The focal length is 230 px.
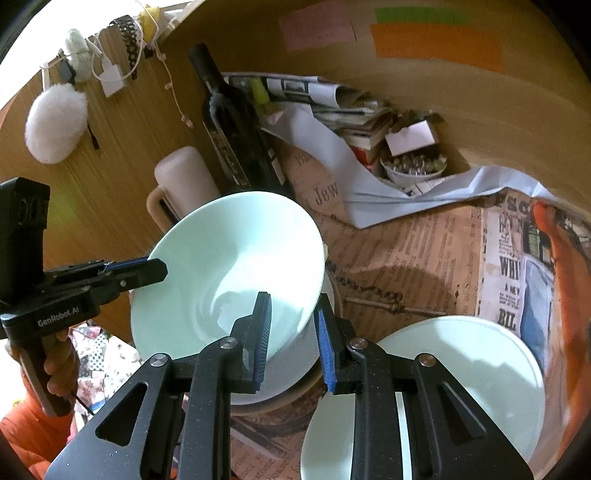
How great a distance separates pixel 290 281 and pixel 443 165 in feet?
0.940

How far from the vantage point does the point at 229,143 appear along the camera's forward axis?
27.4 cm

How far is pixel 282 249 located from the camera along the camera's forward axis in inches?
6.69

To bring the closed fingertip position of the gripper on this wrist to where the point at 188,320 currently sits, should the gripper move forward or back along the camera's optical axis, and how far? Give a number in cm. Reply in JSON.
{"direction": "forward", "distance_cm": 4.1}

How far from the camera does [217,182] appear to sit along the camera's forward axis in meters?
0.403

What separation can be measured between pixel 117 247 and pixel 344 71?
507mm

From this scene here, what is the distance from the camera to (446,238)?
0.233m

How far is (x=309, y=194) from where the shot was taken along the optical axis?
321mm

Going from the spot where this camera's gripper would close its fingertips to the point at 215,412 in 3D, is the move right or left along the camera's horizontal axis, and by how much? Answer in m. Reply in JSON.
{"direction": "left", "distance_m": 0.021}

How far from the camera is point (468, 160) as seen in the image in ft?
0.894

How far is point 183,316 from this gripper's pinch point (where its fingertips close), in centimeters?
10.0

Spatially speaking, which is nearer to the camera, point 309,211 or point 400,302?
point 400,302

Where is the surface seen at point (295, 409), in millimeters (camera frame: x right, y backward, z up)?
(5, -153, -136)

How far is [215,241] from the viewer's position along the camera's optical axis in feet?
0.636

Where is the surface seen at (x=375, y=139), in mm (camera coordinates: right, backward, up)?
(125, -288, 152)

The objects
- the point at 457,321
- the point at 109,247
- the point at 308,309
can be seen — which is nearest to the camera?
the point at 308,309

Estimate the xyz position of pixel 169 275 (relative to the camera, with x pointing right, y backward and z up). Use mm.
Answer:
(-102, -175, -26)

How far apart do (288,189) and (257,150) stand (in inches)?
3.20

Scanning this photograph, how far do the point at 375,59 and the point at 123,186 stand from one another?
1.524 feet

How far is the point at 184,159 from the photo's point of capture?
0.966ft

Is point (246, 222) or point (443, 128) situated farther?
point (443, 128)

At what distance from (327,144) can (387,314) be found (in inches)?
9.05

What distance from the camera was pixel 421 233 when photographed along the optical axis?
0.250 m

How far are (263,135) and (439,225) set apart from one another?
266mm

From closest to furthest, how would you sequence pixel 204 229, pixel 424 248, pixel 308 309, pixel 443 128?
pixel 308 309
pixel 204 229
pixel 424 248
pixel 443 128

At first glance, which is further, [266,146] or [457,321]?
[266,146]

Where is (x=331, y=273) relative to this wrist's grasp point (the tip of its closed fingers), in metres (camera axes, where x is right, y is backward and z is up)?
(0.046, -0.120, 0.005)
